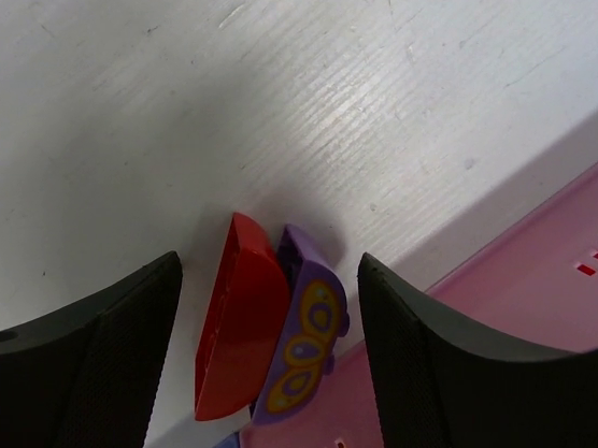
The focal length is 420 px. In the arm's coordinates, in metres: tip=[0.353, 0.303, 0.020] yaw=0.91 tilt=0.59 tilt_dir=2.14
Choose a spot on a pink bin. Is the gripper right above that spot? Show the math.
Pink bin: at (522, 273)
Spot straight below the gripper: (267, 261)
Offset right in the image ~ 0.095 m
Offset up in the image ~ -0.008 m
Image right, in the arm's axes = (cos(yaw), sin(yaw)) = (cos(0.91), sin(0.91)) = (0.614, 0.790)
Image up, in the arm's axes = (-sin(yaw), cos(yaw)) = (-0.790, 0.614)
Move = offset right * image right + offset up * image up = 0.095 * (0.614, 0.790) + (-0.008) * (-0.790, 0.614) = (0.065, 0.070) m
New position = tip + move = (0.353, 0.303) + (0.065, 0.070) = (0.418, 0.373) m
Length of the move = sqrt(0.065**2 + 0.070**2) = 0.096 m
Lined up (within 0.02 m)? 0.096 >= 0.02, so no
